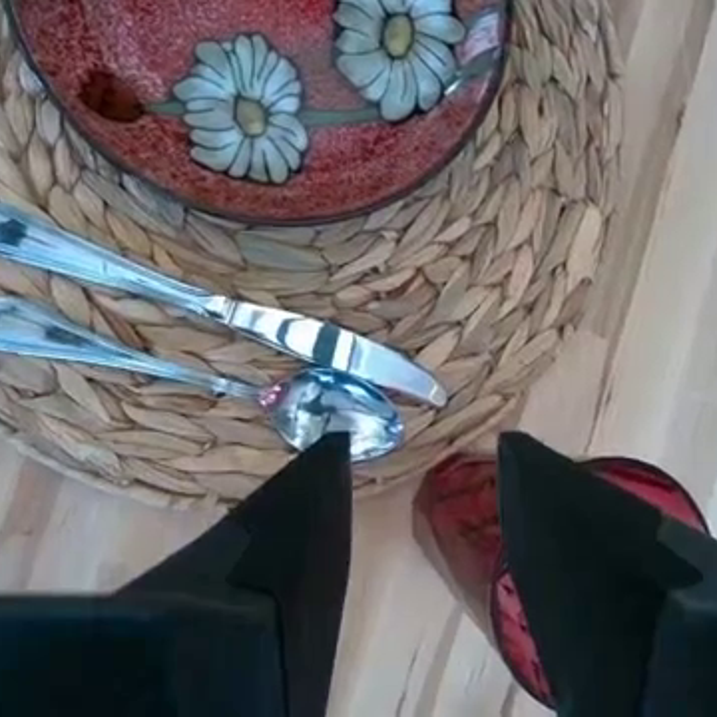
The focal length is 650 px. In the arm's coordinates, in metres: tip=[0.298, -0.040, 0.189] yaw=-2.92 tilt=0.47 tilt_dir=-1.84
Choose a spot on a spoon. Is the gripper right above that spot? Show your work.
Spoon: pixel (321, 401)
Going straight down, the gripper lands at: (300, 422)
Offset right in the picture ≈ 0.008 m
Offset up in the picture ≈ 0.009 m
Picture right, in the arm's axes = (cos(yaw), sin(yaw)) = (cos(-2.92), sin(-2.92)) = (-0.976, -0.220)
Picture up, in the arm's axes = (-sin(yaw), cos(yaw)) = (0.220, -0.976)
Move = offset right × picture right + offset up × picture up = 0.008 × (-0.976, -0.220) + 0.009 × (0.220, -0.976) = (-0.006, -0.011) m
Goal = tip + move = (0.298, -0.040) + (-0.006, -0.011) = (0.292, -0.051) m
Distance to move = √((-0.006)² + (-0.011)²) = 0.013 m
Lined up (within 0.02 m)? 0.013 < 0.02, so yes
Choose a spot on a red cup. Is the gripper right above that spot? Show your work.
Red cup: pixel (455, 504)
Going straight down, the gripper lands at: (300, 422)
Offset right in the picture ≈ 0.060 m
Offset up in the picture ≈ -0.032 m
Picture right, in the arm's axes = (cos(yaw), sin(yaw)) = (cos(-2.92), sin(-2.92)) = (-0.976, -0.220)
Picture up, in the arm's axes = (-sin(yaw), cos(yaw)) = (0.220, -0.976)
Move = offset right × picture right + offset up × picture up = 0.060 × (-0.976, -0.220) + (-0.032) × (0.220, -0.976) = (-0.066, 0.018) m
Goal = tip + move = (0.298, -0.040) + (-0.066, 0.018) = (0.232, -0.022) m
Distance to move = √((-0.066)² + 0.018²) = 0.068 m
Lined up (within 0.02 m)? 0.068 ≥ 0.02, so no
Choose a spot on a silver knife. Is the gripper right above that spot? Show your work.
Silver knife: pixel (2, 230)
Going straight down, the gripper lands at: (300, 422)
Offset right in the picture ≈ -0.120 m
Offset up in the picture ≈ 0.077 m
Picture right, in the arm's axes = (cos(yaw), sin(yaw)) = (cos(-2.92), sin(-2.92)) = (-0.976, -0.220)
Picture up, in the arm's axes = (-sin(yaw), cos(yaw)) = (0.220, -0.976)
Move = offset right × picture right + offset up × picture up = -0.120 × (-0.976, -0.220) + 0.077 × (0.220, -0.976) = (0.134, -0.049) m
Goal = tip + move = (0.298, -0.040) + (0.134, -0.049) = (0.432, -0.089) m
Distance to move = √(0.134² + (-0.049)²) = 0.143 m
Lined up (within 0.02 m)? 0.143 ≥ 0.02, so no
